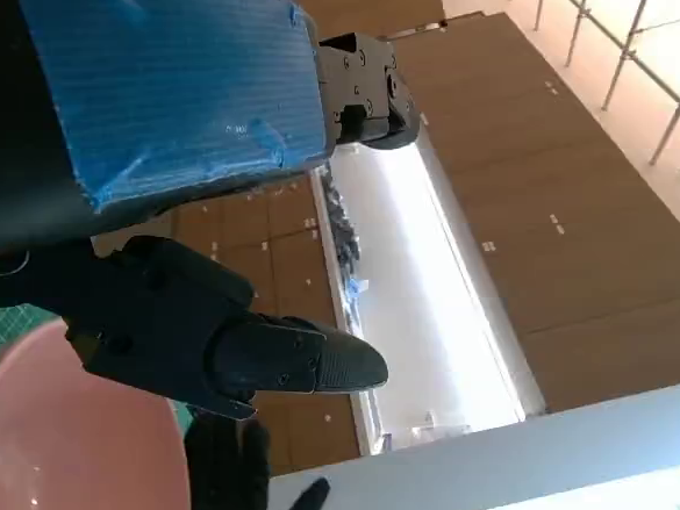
the spot at x=370, y=187/the spot at x=476, y=227 closer to camera: the spot at x=476, y=227
the spot at x=459, y=238/the spot at x=599, y=495 closer to camera: the spot at x=599, y=495
the spot at x=48, y=381/the spot at x=671, y=14 closer to camera: the spot at x=48, y=381
the spot at x=342, y=430 distance to camera: 1.8 metres
